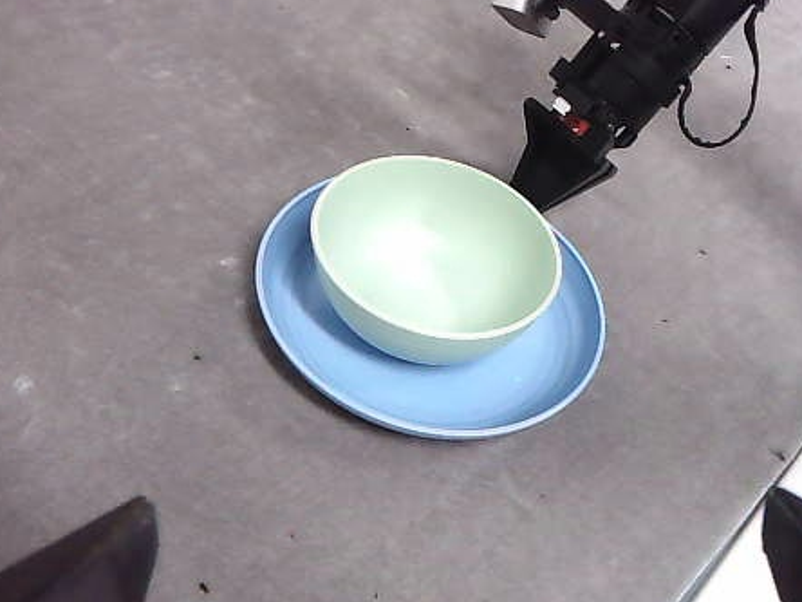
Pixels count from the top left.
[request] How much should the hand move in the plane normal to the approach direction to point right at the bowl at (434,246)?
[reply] The sideways and vertical offset from the gripper's axis to the bowl at (434,246) is 1.9 cm to the left and 6.2 cm down.
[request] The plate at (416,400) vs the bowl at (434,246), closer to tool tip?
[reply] The answer is the plate.
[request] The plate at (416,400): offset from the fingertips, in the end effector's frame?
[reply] Move the gripper 2.6 cm to the left, 12.1 cm down and 28.6 cm forward.
